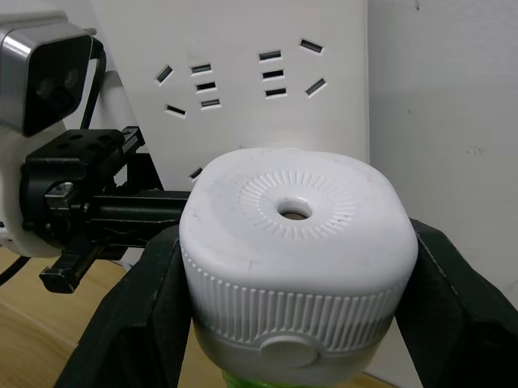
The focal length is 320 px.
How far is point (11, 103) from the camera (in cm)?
11.0
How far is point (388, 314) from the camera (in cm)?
7.1
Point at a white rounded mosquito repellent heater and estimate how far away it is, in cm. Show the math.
Position in the image: (297, 238)
Edges: (184, 258), (410, 275)
Apparent size = √((410 − 184)² + (275 − 258)²) = 227 px
Physical size ≈ 4.9 cm
Distance = focal length × physical size ÷ apparent size = 320 × 4.9 ÷ 227 = 6.9 cm
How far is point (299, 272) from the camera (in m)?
0.063
